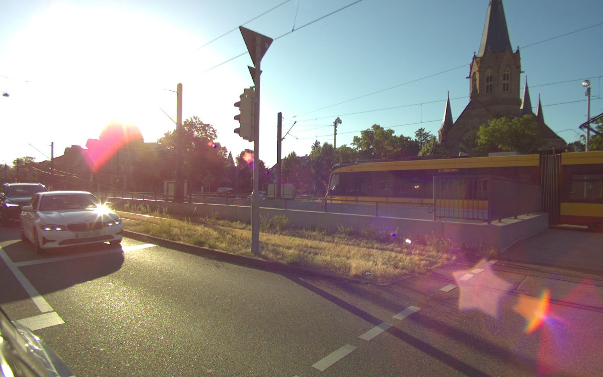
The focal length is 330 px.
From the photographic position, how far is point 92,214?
8.22 metres

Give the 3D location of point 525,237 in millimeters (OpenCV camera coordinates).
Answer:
(6416, 1358, 9326)

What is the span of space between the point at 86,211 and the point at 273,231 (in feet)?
18.2

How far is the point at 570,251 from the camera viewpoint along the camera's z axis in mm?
7331

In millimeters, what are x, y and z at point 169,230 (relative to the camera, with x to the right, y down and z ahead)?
(-3960, 1234, 9778)

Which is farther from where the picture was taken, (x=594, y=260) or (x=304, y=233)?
(x=304, y=233)

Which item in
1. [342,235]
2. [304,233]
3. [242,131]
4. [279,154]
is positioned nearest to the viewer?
[242,131]

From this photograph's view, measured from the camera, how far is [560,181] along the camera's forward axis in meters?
14.1

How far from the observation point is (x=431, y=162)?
17.8m

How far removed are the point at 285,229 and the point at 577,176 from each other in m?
12.5

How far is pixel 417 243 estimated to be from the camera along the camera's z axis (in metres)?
8.75

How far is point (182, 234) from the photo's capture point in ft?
31.1

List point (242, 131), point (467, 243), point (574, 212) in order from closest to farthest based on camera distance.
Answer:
point (242, 131), point (467, 243), point (574, 212)

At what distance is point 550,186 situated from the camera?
560 inches

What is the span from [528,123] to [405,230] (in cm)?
5823

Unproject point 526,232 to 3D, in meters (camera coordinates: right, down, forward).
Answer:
(6.56, 1.25, 9.49)

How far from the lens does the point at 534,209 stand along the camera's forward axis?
1201 cm

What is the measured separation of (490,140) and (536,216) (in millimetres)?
50397

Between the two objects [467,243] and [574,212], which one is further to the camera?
[574,212]

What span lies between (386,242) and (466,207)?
988 centimetres

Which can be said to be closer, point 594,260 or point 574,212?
point 594,260

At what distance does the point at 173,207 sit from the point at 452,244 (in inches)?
608

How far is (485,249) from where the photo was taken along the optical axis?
24.8 ft
